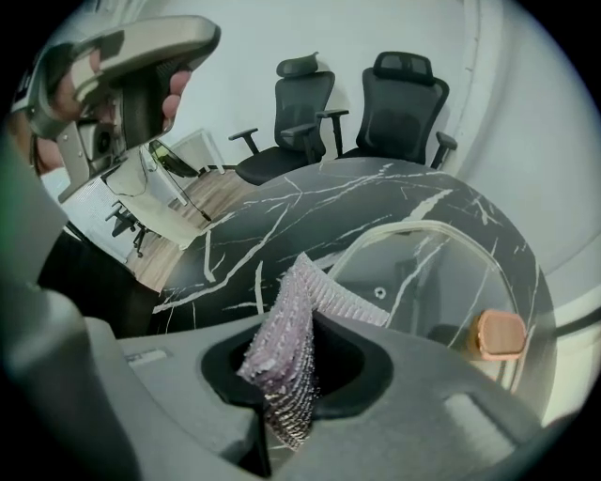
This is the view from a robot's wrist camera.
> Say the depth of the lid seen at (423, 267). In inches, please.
5.5 in
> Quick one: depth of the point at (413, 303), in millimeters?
119 mm
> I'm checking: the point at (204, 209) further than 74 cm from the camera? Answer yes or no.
yes
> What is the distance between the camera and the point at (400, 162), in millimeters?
279 mm
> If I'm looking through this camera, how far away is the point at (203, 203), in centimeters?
155.3 cm
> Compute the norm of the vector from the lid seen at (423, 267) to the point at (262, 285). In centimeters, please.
19.5 cm
